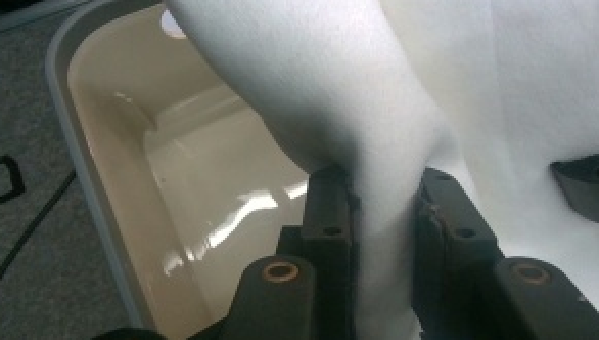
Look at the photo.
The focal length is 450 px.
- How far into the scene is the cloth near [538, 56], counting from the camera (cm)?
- Looks like 8.9 centimeters.
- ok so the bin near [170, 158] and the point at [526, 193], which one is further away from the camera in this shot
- It would be the bin near [170, 158].
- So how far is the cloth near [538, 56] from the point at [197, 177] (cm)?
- About 22.6 centimeters, straight-line.
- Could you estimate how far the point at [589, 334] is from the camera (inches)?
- Roughly 2.0 inches.
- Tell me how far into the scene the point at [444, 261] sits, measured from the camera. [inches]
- About 2.8 inches.
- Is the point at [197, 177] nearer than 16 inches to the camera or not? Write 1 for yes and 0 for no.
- 1
